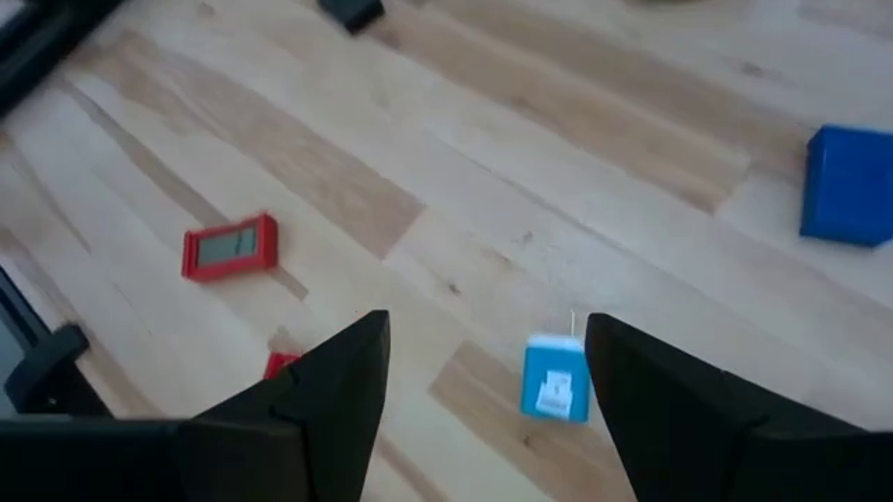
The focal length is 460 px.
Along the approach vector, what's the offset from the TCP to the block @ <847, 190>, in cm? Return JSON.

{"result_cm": 13.3}

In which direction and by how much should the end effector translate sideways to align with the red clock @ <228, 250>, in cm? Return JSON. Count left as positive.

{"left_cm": 15.9}

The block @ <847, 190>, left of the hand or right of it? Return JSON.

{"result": "right"}

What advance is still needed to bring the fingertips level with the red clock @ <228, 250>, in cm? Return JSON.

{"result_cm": 19.0}

